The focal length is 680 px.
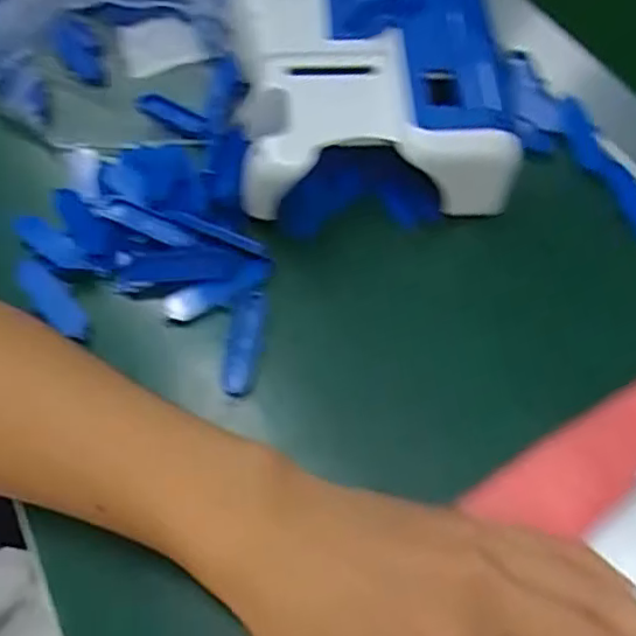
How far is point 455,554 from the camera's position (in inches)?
8.55

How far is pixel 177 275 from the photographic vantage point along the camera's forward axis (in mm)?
336

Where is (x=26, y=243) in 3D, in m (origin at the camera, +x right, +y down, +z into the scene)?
(-0.153, -0.039, 0.356)

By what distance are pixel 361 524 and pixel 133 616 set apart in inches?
5.19

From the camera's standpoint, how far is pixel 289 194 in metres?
0.327

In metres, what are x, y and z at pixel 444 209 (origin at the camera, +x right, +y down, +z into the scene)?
(0.065, -0.056, 0.346)

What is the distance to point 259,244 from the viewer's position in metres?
0.337

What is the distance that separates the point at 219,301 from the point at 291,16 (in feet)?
0.515

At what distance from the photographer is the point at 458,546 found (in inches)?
8.67

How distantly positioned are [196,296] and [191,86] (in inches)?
5.77

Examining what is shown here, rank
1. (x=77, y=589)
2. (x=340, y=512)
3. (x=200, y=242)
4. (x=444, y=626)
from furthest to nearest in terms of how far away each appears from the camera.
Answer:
1. (x=200, y=242)
2. (x=77, y=589)
3. (x=340, y=512)
4. (x=444, y=626)

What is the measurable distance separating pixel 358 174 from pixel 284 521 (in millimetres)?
170

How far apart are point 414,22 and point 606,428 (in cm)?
21.6

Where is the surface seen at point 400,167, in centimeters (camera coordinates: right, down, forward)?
(4.0, -7.3, 32.8)

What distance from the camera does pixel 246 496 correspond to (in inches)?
9.74

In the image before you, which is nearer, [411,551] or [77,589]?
[411,551]

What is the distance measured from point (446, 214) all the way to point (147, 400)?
0.175 metres

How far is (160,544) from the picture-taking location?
9.87 inches

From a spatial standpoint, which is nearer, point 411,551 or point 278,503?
point 411,551

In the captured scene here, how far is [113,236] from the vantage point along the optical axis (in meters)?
0.351

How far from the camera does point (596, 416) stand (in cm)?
29.2

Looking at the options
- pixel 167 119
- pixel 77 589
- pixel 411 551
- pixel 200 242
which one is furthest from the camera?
pixel 167 119

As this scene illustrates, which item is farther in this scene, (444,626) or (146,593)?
(146,593)
